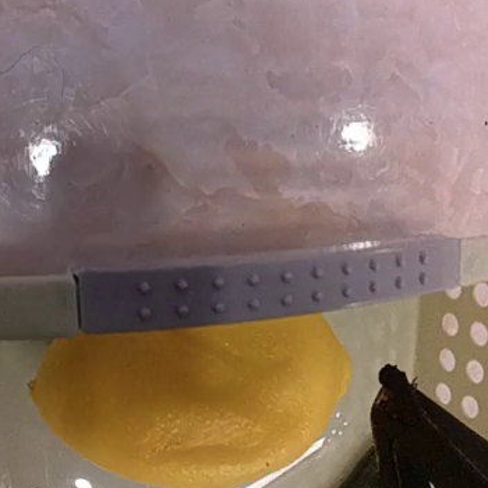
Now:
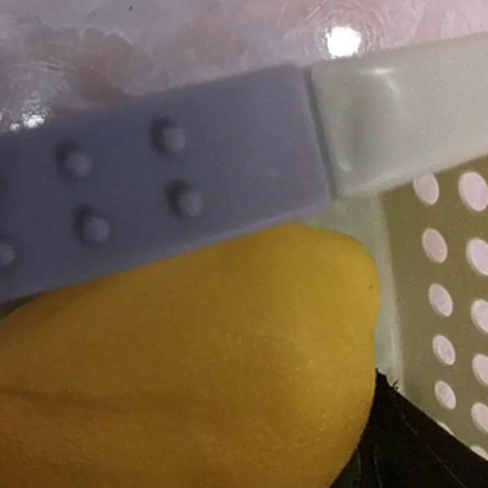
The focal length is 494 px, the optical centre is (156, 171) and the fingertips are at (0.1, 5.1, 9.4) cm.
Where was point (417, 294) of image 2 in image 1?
[432, 355]
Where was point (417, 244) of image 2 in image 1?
[438, 322]
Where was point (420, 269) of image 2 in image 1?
[437, 338]
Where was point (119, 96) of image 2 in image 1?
[275, 193]
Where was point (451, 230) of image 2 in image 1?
[463, 316]
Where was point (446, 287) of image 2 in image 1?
[452, 352]
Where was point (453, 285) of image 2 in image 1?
[457, 350]
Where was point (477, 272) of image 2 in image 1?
[474, 343]
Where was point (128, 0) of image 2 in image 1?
[292, 129]
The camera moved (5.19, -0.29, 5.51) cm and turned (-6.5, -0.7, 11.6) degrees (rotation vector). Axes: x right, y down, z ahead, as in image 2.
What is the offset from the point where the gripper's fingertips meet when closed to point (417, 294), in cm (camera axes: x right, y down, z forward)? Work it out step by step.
In image 1: (432, 355)
Lens distortion: too large to triangulate
Depth by eye ≈ 11.7 cm
Right of the camera ≈ 7.0 cm
Down from the camera ≈ 3.3 cm
Offset = (right, down, depth) - fingertips = (7.0, 3.3, 11.7) - (0.1, 5.1, 9.4) = (6.9, -1.8, 2.3) cm
Between the fingers? no
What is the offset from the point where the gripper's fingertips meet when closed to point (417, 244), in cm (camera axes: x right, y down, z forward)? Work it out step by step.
In image 1: (438, 322)
Lens distortion: too large to triangulate
Depth by eye ≈ 11.4 cm
Right of the camera ≈ 6.7 cm
Down from the camera ≈ 1.9 cm
Offset = (right, down, depth) - fingertips = (6.7, 1.9, 11.4) - (0.1, 5.1, 9.4) = (6.6, -3.2, 2.0) cm
Between the fingers? no
